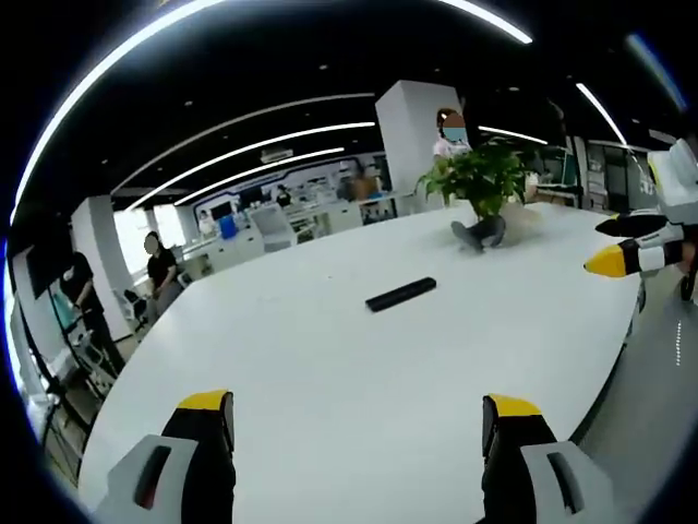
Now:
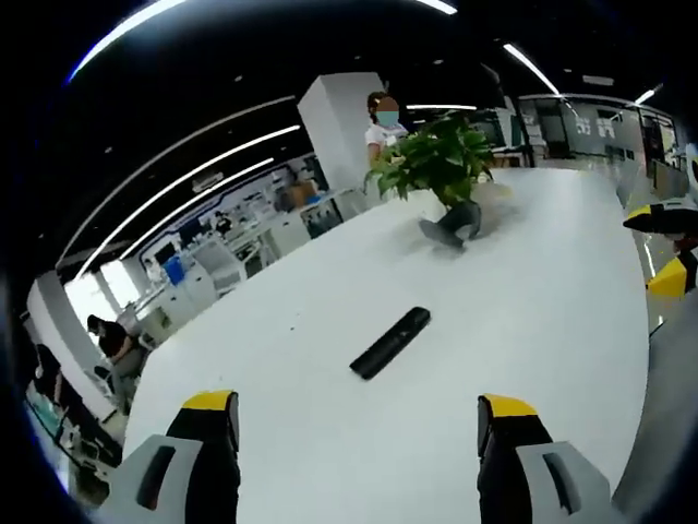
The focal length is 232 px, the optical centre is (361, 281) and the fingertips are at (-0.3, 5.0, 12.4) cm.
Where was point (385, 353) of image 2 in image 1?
[394, 298]
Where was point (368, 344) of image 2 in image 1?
[384, 292]
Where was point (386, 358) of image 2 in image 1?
[394, 302]
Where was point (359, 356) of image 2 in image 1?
[374, 297]
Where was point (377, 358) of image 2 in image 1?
[387, 300]
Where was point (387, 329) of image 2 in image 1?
[402, 285]
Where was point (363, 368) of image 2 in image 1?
[374, 304]
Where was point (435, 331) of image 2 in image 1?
[438, 296]
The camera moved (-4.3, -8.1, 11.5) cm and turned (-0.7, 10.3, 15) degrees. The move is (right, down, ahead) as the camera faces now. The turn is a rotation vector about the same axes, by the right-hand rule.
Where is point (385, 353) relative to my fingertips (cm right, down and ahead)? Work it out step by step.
Match in image 1: (394, 298)
Lens distortion: small
With the camera's turn undone = (394, 298) rotated by (0.7, -10.3, -15) degrees = (355, 291)
Disparity in y = 291 - 353 = -62 px
Pixels from centre = 291 - 281 = 10 px
Depth = (focal length * move down - pixels from centre * move ahead) / disparity = (232 * (-8.1) - 10 * 11.5) / (-62) = (-1879.2 - 115) / (-62) = -1994.2 / (-62) = 32.2 cm
Right of the camera ~ 3.6 cm
Down from the camera ~ 10.4 cm
Offset = (right, down, depth) - fingertips = (3.6, 10.4, 32.2) - (-0.3, 5.0, 12.4) = (3.9, 5.4, 19.8) cm
Is that point where the fingertips would close? no
